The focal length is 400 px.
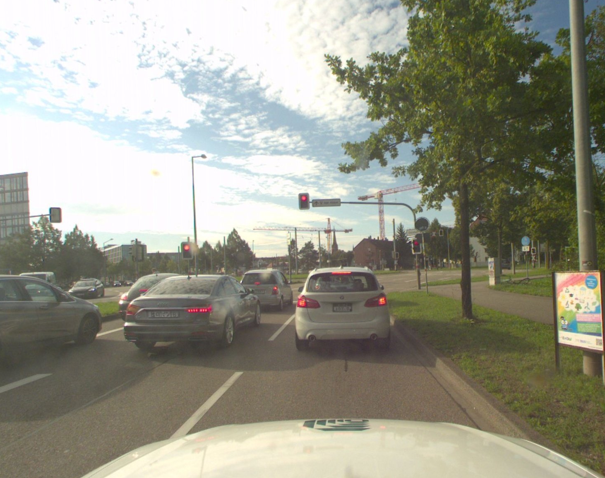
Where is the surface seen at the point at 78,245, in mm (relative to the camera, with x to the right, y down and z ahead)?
(-43352, 1518, 81785)

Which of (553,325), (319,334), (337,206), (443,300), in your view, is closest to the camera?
(553,325)

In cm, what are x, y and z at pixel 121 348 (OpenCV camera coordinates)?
(-319, 195, 729)

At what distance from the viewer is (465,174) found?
8.77 metres

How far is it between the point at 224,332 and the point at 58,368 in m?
2.68

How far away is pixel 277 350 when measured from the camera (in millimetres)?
7548

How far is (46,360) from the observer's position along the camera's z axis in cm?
750

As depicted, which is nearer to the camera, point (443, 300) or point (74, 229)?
point (443, 300)

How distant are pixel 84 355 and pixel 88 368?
3.82 ft

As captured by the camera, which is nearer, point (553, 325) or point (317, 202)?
point (553, 325)

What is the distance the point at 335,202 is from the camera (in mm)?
24911

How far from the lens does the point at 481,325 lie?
7.96 metres

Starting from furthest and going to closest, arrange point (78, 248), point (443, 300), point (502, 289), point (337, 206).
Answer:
point (78, 248) → point (337, 206) → point (502, 289) → point (443, 300)

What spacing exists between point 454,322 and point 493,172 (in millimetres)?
4428

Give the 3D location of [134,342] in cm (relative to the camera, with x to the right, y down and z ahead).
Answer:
(-296, 183, 729)

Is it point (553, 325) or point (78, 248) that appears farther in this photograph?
point (78, 248)

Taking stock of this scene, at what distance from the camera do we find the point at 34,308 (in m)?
7.54

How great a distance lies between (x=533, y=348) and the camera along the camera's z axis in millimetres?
5915

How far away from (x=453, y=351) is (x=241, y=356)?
12.0ft

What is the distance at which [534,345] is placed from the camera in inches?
240

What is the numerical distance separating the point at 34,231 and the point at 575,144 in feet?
280

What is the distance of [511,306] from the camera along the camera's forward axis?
456 inches

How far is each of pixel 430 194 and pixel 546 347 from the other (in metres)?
5.51
